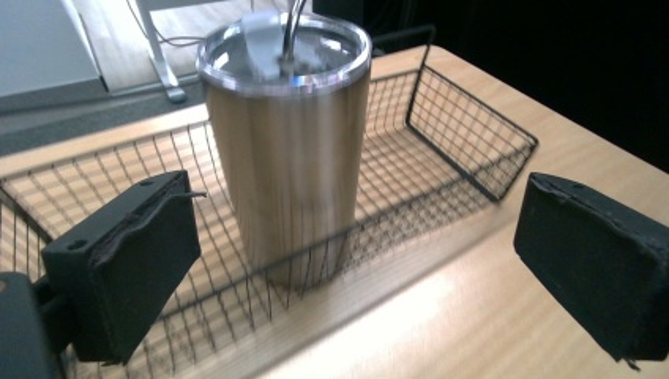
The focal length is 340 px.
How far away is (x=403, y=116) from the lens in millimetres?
446

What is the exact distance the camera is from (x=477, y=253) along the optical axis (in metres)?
0.309

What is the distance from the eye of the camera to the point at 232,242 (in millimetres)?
304

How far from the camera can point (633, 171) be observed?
39.9cm

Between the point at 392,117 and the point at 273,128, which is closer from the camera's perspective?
the point at 273,128

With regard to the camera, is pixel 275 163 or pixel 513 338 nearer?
pixel 275 163

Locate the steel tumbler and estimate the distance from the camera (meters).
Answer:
(287, 142), 0.165 meters

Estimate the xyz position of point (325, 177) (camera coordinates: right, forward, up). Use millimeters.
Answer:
(-5, 190, 7)

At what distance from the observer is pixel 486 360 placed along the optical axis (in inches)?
9.68

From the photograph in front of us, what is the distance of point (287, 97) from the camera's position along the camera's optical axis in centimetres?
14.8

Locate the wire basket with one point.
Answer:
(474, 135)

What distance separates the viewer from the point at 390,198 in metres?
0.351

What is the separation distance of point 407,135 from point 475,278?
196 mm

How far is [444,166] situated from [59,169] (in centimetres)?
41.4

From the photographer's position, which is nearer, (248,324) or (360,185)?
(248,324)

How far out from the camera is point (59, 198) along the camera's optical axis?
1.091ft

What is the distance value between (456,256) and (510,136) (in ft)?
0.693

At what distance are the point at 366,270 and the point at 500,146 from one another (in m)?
0.249

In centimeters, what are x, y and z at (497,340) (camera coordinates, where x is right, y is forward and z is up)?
(12.3, 25.6, -11.3)
